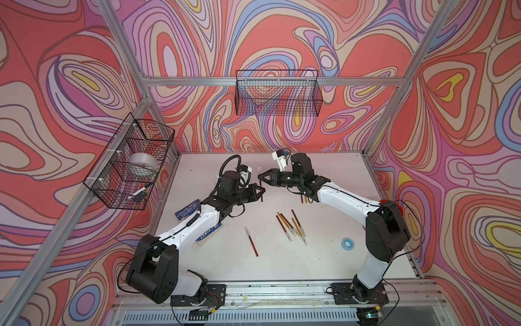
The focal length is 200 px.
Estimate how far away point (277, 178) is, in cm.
74.2
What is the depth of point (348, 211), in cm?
55.5
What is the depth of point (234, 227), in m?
0.923
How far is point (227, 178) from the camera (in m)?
0.639
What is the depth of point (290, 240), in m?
0.880
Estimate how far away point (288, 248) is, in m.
0.867
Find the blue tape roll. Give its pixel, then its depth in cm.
(346, 242), 87.0 cm
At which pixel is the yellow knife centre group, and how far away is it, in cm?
(278, 213), 96.6 cm
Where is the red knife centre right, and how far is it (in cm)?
(302, 231), 90.6 cm
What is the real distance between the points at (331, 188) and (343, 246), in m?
0.406
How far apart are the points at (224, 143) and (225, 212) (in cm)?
67.7
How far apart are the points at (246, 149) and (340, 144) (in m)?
0.587
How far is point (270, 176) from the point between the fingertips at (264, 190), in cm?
8.4
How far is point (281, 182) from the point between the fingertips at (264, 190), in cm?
10.6
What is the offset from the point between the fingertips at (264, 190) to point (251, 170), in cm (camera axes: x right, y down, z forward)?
-5.4, -8.5, -4.0
